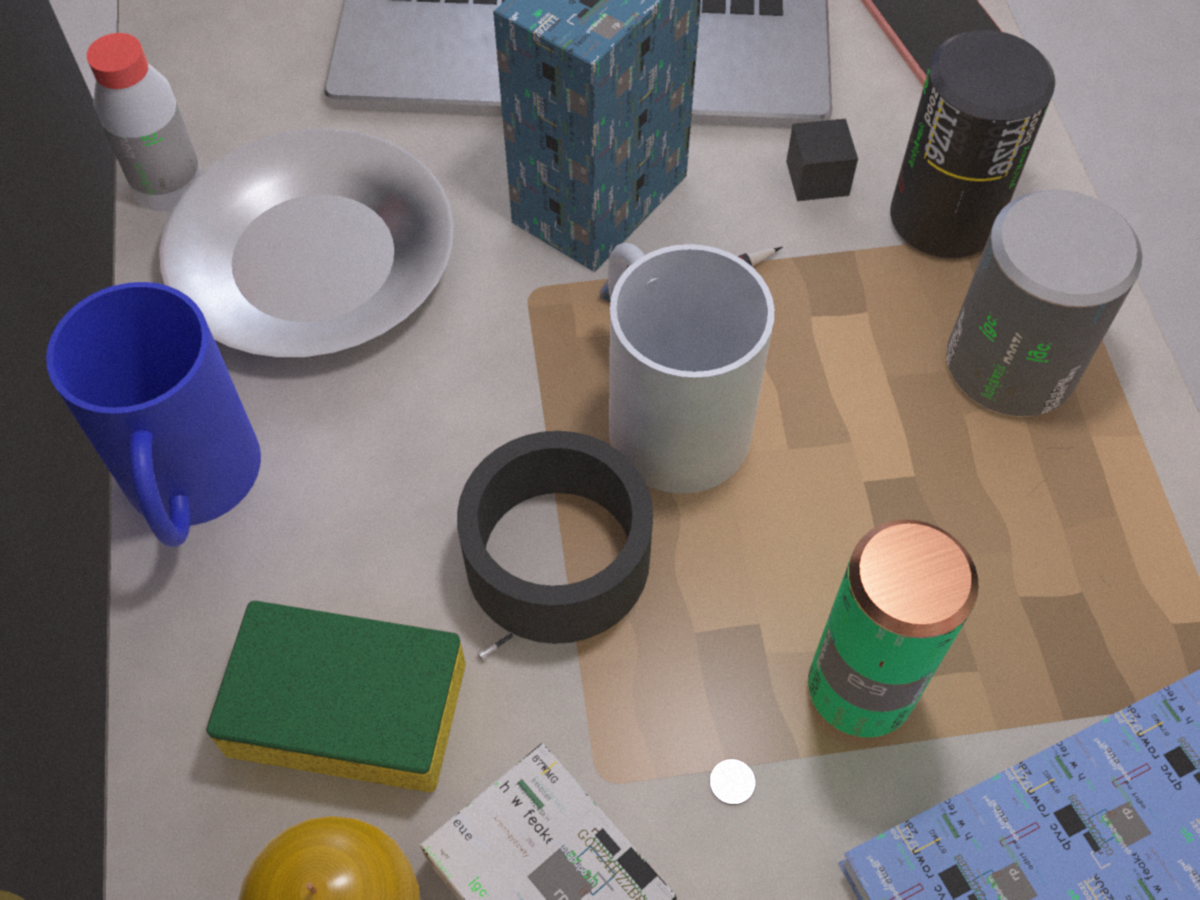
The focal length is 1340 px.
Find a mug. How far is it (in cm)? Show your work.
Location: (691, 333)
Opposite edges: (691, 244), (691, 492)
Size in pixels = 492 - 244 = 248 px
Physical size ~ 13.4 cm
Depth = focal length * physical size / size in pixels = 1340 * 13.4 / 248 = 72.4 cm
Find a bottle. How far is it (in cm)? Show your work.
Location: (141, 122)
Opposite edges: (105, 35), (177, 199)
Size in pixels = sqrt((177 - 105)**2 + (199 - 35)**2) = 179 px
Physical size ~ 10.4 cm
Depth = focal length * physical size / size in pixels = 1340 * 10.4 / 179 = 77.9 cm
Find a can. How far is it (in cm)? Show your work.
Location: (890, 626)
Opposite edges: (834, 601), (944, 656)
Size in pixels = sqrt((944 - 834)**2 + (656 - 601)**2) = 123 px
Physical size ~ 5.0 cm
Depth = focal length * physical size / size in pixels = 1340 * 5.0 / 123 = 54.5 cm
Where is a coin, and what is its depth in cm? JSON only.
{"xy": [732, 782], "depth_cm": 63.5}
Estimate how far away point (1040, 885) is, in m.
0.594
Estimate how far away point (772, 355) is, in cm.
76.1
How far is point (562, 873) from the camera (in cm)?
58.8
